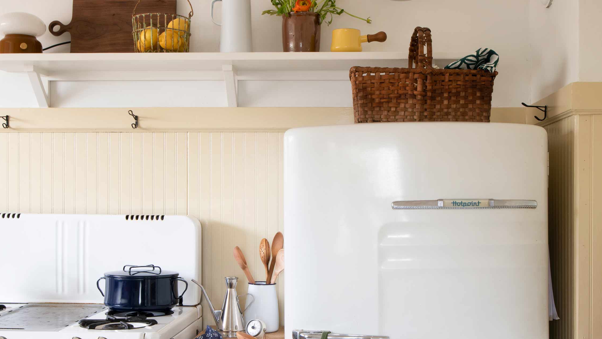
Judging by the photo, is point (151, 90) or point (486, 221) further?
point (151, 90)

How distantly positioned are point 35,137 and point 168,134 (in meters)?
0.49

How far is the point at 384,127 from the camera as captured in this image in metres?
1.82

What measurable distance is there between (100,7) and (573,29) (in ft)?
5.27

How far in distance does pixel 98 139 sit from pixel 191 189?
39cm

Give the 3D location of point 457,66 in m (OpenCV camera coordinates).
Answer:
(0.48, -0.31, 2.12)

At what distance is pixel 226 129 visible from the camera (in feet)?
8.18

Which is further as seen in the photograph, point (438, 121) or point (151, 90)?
point (151, 90)

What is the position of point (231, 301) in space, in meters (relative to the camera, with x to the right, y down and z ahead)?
(-0.23, 0.44, 2.24)

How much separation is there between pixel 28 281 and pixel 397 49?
61.7 inches

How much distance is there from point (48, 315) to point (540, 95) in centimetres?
179

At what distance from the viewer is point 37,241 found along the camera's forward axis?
97.3 inches

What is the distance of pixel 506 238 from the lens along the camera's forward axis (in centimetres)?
178

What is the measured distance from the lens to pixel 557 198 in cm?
212

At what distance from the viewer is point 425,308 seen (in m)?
1.77

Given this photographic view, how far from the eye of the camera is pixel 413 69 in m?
2.01

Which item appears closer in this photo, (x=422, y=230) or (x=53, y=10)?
(x=422, y=230)

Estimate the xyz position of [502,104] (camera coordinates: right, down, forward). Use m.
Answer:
(0.72, -0.23, 2.44)

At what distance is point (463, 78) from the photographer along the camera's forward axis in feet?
6.63

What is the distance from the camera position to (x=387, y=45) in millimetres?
2480

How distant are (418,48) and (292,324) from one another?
92 cm
